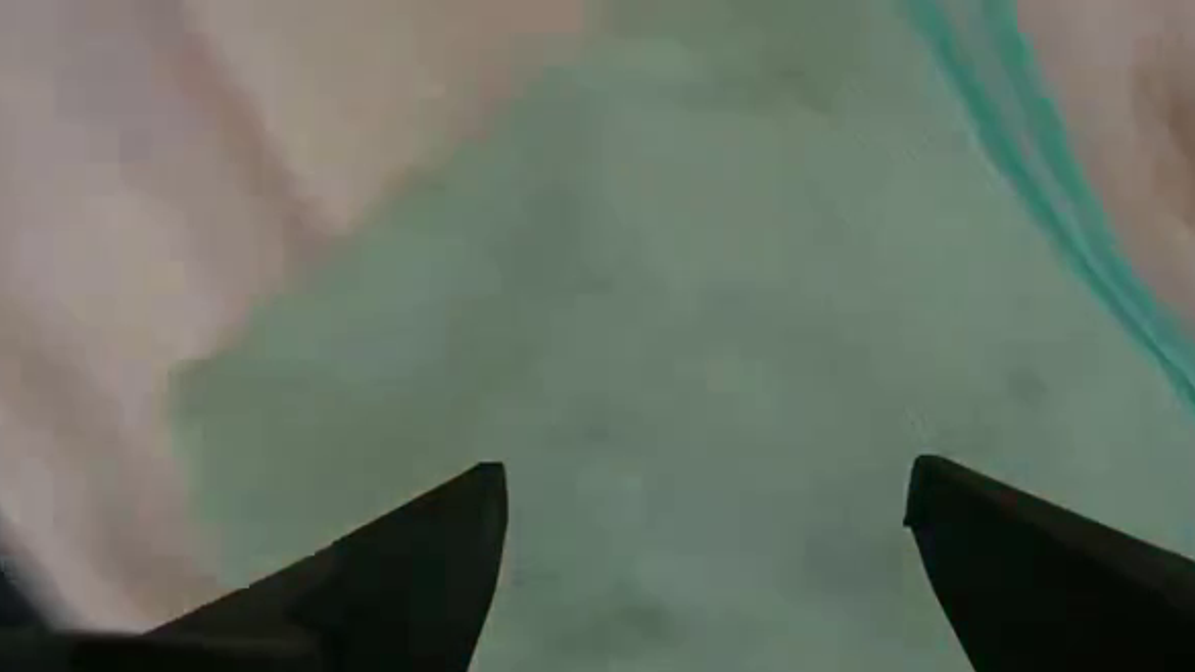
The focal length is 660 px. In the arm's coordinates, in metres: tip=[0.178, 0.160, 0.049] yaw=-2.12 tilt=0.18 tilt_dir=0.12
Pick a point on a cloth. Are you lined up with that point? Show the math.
Cloth: at (683, 350)
Where the gripper would land: (713, 400)
Error right in the image: about -0.008 m
Error up in the image: about 0.013 m
Image right, in the arm's axes = (cos(yaw), sin(yaw)) = (cos(-2.12), sin(-2.12)) = (-0.522, -0.853)
Image up, in the arm's axes = (-sin(yaw), cos(yaw)) = (0.853, -0.522)
Move = error right * image right + error up * image up = -0.008 * (-0.522, -0.853) + 0.013 * (0.853, -0.522) = (0.015, 0.000) m
Goal = tip + move = (0.178, 0.160) + (0.015, 0.000) = (0.193, 0.160) m
Length of the move = sqrt(0.015^2 + 0.000^2) = 0.015 m
Lined up (within 0.02 m)? 0.015 < 0.02, so yes
